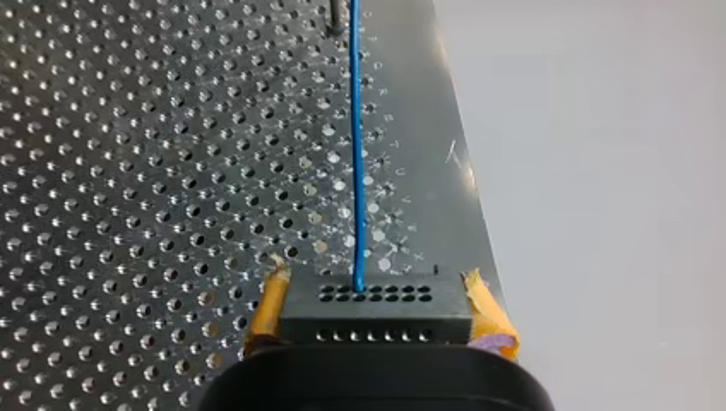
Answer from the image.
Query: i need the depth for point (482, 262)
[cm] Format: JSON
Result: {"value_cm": 34.3}
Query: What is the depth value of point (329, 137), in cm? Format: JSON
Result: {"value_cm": 35.8}
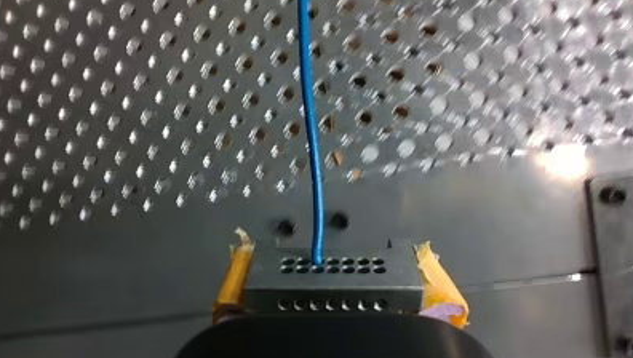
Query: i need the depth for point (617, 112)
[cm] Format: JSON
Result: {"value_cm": 24.3}
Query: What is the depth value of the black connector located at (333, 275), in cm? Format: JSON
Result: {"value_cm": 11.2}
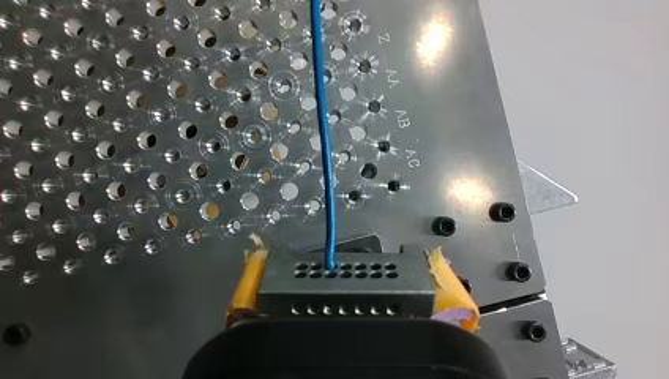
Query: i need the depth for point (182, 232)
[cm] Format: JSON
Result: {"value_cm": 23.0}
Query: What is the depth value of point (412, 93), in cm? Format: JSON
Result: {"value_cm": 23.3}
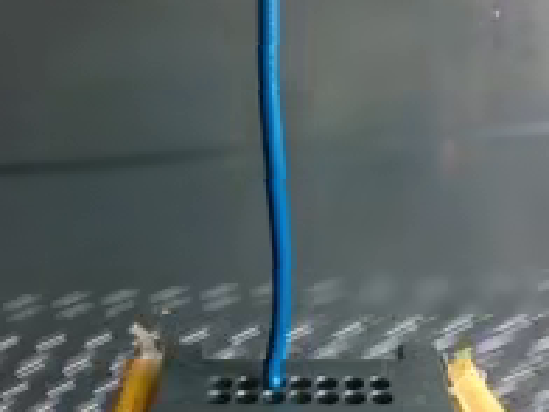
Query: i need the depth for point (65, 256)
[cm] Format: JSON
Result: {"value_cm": 32.4}
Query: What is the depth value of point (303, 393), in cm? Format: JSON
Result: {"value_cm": 11.5}
